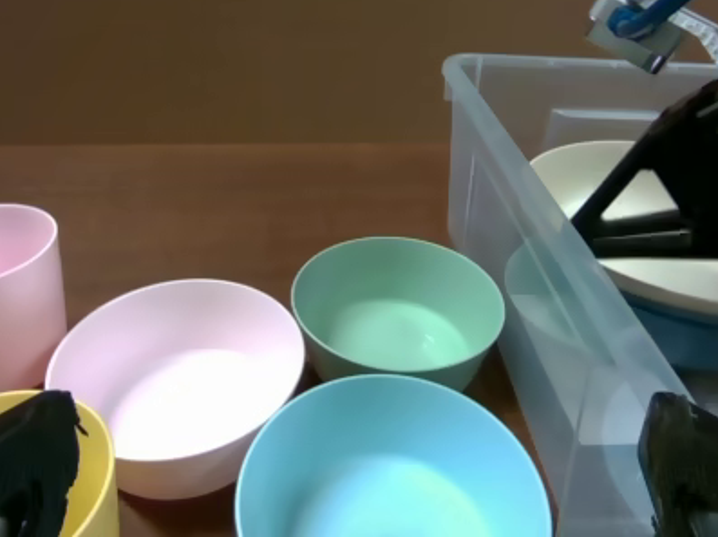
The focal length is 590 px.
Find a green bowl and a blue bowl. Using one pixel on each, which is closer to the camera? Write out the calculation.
Green bowl: pixel (400, 311), depth: about 38.1 cm
Blue bowl: pixel (384, 458), depth: about 27.7 cm
Depths: 27.7 < 38.1
Closer: blue bowl
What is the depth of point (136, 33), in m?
0.54
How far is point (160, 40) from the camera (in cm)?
54.8
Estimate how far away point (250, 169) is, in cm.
55.7
